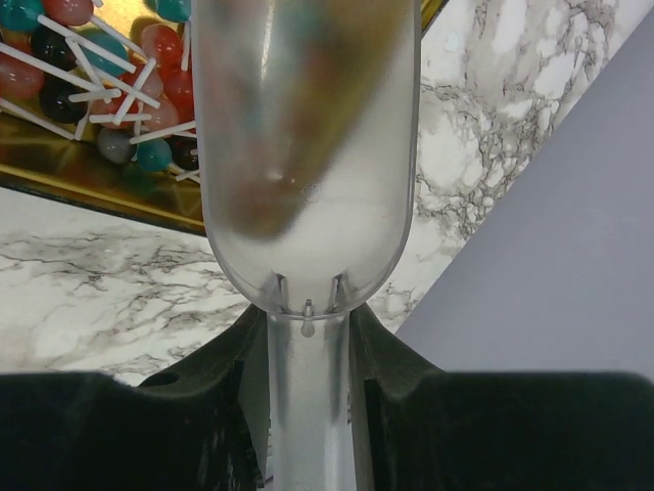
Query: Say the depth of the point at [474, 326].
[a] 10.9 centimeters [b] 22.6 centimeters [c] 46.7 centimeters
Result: c
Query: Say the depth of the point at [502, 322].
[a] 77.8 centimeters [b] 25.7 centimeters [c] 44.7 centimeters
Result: c
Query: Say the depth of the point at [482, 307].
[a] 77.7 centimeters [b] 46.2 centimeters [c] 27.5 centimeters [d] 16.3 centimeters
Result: b
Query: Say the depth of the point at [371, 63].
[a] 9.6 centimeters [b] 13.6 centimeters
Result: a
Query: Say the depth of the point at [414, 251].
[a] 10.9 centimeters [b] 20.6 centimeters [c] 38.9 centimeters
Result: c
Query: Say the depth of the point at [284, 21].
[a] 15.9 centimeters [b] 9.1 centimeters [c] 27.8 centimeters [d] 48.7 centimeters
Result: b
